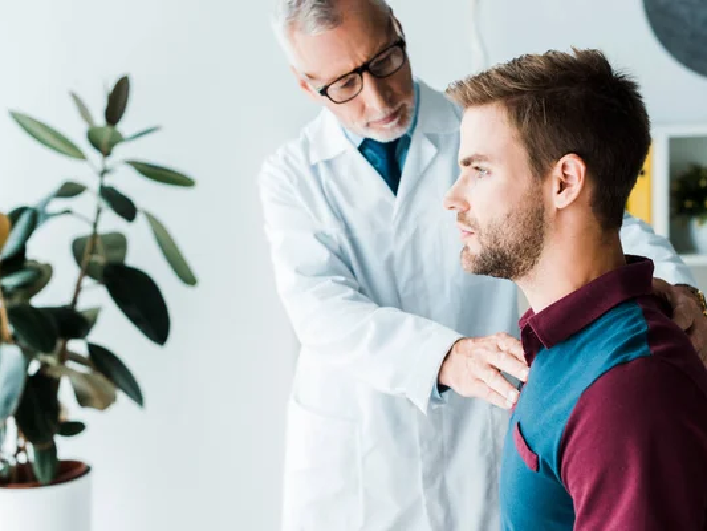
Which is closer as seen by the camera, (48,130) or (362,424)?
(362,424)

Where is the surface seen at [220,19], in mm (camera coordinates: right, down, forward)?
(-369, -684, 2367)

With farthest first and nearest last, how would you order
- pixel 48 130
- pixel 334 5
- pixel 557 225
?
pixel 48 130 > pixel 334 5 > pixel 557 225

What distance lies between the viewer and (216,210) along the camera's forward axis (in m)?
2.42

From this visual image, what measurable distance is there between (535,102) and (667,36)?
5.76ft

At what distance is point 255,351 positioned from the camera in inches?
97.6

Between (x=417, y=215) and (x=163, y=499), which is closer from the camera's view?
(x=417, y=215)

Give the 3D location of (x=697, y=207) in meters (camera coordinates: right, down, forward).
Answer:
(1.01, -0.17, 2.51)

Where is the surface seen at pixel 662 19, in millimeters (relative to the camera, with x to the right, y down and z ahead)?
(934, -744, 2573)

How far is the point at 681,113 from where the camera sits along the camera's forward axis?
8.65ft

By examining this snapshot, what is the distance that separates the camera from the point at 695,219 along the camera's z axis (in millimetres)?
2511

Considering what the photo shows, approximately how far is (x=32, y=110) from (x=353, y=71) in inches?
45.4

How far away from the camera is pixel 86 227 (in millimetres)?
2326

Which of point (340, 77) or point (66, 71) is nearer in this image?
point (340, 77)

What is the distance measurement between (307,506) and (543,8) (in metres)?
1.63

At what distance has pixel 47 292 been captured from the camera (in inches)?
92.3

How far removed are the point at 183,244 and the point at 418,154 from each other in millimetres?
951

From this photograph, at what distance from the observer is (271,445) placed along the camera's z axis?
2521mm

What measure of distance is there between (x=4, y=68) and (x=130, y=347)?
83 centimetres

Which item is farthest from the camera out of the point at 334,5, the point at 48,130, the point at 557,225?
the point at 48,130

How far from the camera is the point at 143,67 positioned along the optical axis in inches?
92.3

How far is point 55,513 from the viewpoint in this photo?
191 cm

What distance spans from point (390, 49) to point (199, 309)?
3.71 ft
